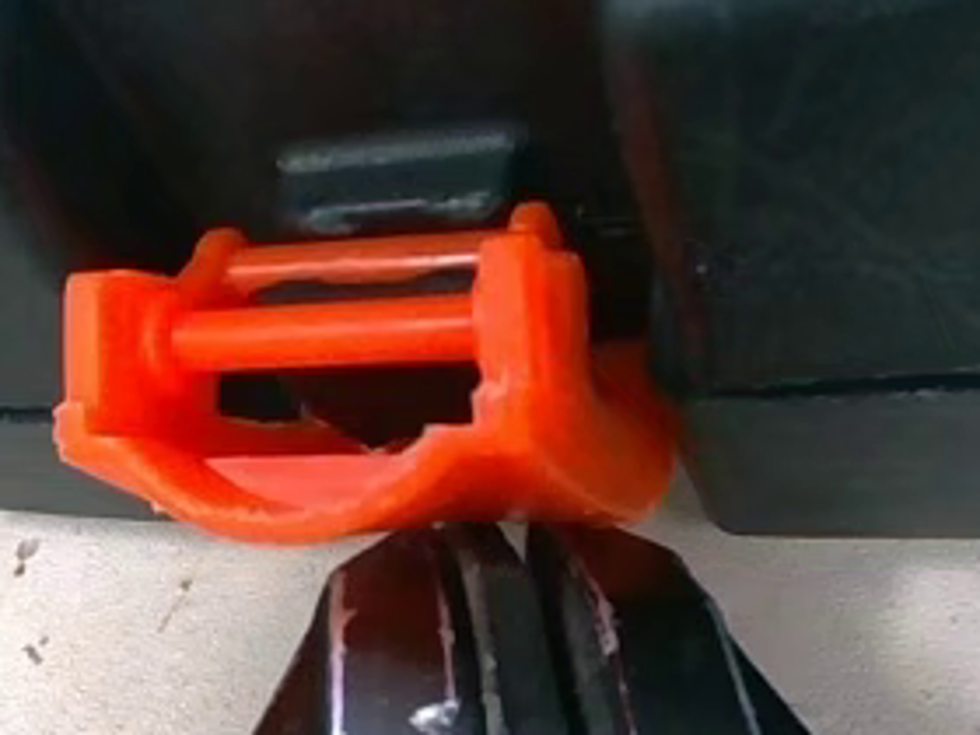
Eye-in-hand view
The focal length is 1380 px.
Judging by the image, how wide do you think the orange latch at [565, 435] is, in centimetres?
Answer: I'd estimate 1.6 centimetres.
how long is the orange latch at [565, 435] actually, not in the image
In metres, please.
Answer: 0.033 metres, roughly.
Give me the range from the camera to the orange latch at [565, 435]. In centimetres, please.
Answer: Close to 7.1 centimetres.
